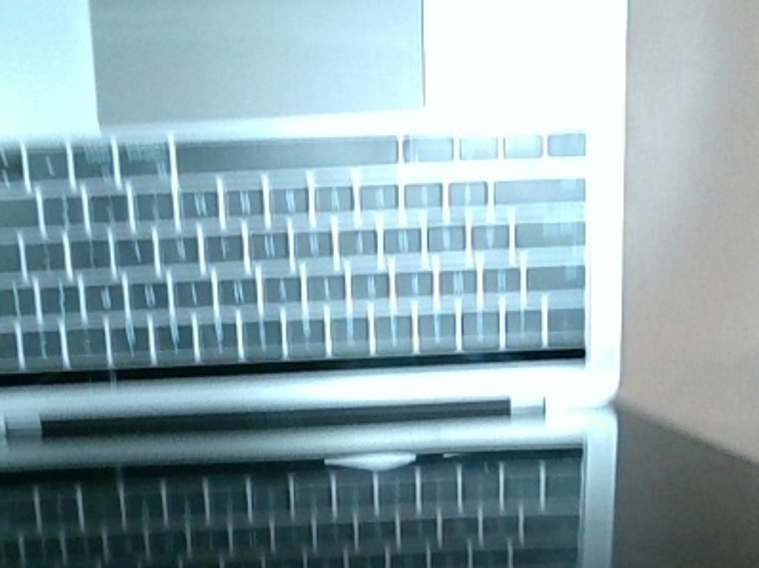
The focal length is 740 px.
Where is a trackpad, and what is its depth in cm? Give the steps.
Position in the image: (224, 16)
Edge pixels: (91, 22), (421, 7)
Apparent span = √((421 − 91)² + (22 − 7)²) = 330 px
Real span ≈ 13.3 cm
Distance from the camera = focal length × real span / apparent span = 740 × 13.3 / 330 = 29.8 cm
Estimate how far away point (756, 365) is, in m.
0.328
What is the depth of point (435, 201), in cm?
30.9
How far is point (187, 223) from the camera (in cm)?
30.8
